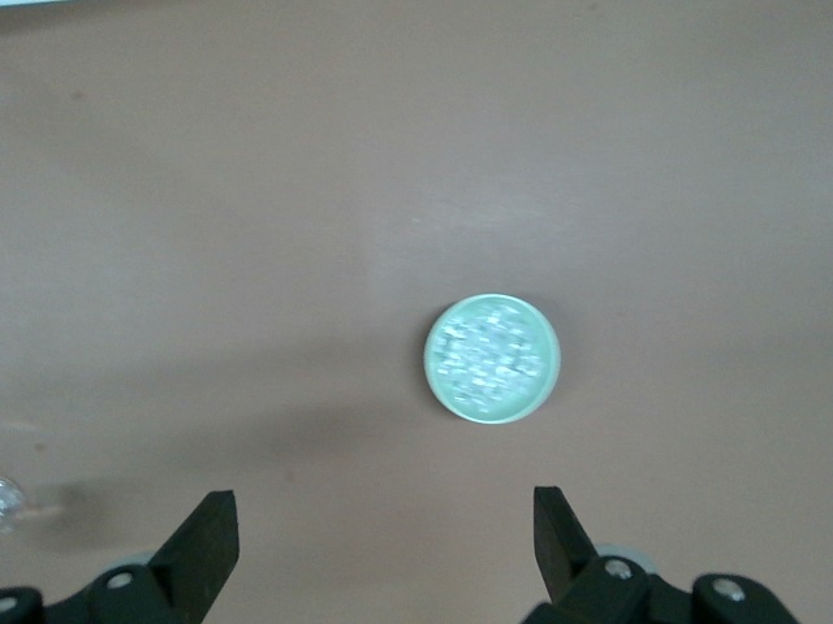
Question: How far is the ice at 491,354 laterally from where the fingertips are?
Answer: right: 9.2 cm

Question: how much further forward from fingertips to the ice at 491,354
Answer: approximately 37.7 cm

